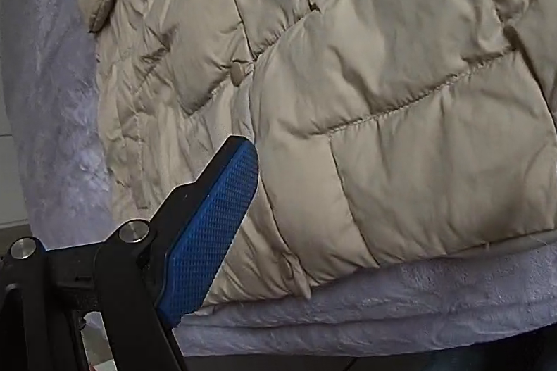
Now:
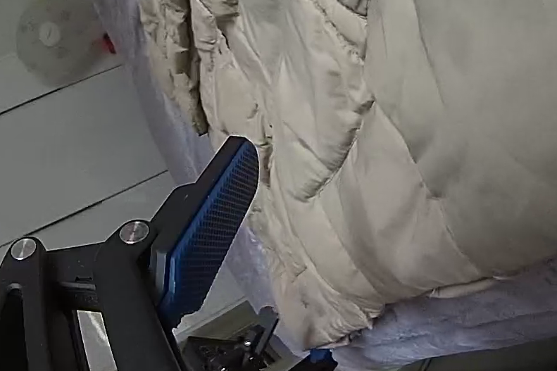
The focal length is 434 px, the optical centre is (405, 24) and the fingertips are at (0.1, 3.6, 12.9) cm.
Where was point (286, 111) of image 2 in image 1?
[341, 36]
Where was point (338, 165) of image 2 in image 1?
[397, 106]
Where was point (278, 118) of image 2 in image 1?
[313, 41]
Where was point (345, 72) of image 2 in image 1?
[482, 22]
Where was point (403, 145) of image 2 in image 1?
[539, 97]
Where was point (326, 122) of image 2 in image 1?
[423, 61]
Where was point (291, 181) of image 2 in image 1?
[293, 111]
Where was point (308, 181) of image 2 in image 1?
[329, 116]
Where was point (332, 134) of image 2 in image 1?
[422, 74]
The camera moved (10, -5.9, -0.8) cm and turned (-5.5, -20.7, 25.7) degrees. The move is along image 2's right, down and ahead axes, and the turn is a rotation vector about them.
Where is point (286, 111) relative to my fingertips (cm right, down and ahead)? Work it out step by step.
Same point in image 1: (341, 36)
Lens distortion: small
Corrected for the turn = (341, 36) rotated by (5.5, 20.7, -25.7) degrees = (497, -13)
Parallax in x = 497 - 286 = 211 px
Pixels from centre = 497 - 405 = 92 px
Depth = (focal length × move right - pixels from centre × move ahead) / parallax = (434 × 10 - 92 × (-0.8)) / 211 = (4340 - (-73.6)) / 211 = 4413.6 / 211 = 20.9 cm
Right of the camera ≈ -6.0 cm
Down from the camera ≈ 4.4 cm
From the fingertips = (right, down, depth) - fingertips = (-6.0, 4.4, 20.9) - (0.1, 3.6, 12.9) = (-6.1, 0.8, 8.0) cm
Is that point where the fingertips would close? no
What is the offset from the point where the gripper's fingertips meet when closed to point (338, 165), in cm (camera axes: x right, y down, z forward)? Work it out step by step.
Same point in image 1: (397, 106)
Lens distortion: small
Corrected for the turn = (397, 106) rotated by (5.5, 20.7, -25.7) degrees = (584, 28)
Parallax in x = 584 - 338 = 246 px
Pixels from centre = 584 - 405 = 179 px
Depth = (focal length × move right - pixels from centre × move ahead) / parallax = (434 × 10 - 179 × (-0.8)) / 246 = (4340 - (-143.2)) / 246 = 4483.2 / 246 = 18.2 cm
Right of the camera ≈ -3.0 cm
Down from the camera ≈ 6.2 cm
From the fingertips = (right, down, depth) - fingertips = (-3.0, 6.2, 18.2) - (0.1, 3.6, 12.9) = (-3.1, 2.6, 5.3) cm
Is that point where the fingertips would close? no
